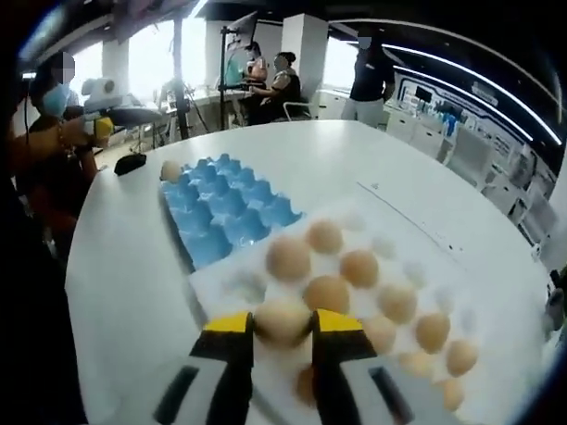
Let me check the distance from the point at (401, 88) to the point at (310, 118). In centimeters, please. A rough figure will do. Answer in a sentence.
The point at (401, 88) and the point at (310, 118) sit about 576 centimeters from each other.
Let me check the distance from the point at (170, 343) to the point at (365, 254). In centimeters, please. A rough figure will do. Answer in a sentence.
The point at (170, 343) and the point at (365, 254) sit about 21 centimeters from each other.
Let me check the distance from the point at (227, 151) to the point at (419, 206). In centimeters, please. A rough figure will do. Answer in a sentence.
The point at (227, 151) and the point at (419, 206) sit about 46 centimeters from each other.
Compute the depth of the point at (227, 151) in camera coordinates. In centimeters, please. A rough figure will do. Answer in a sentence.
Along the camera's viewing axis, the point at (227, 151) is 46 centimeters out.
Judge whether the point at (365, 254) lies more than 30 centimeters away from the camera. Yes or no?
no
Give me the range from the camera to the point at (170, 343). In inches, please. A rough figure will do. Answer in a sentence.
Along the camera's viewing axis, the point at (170, 343) is 5 inches out.
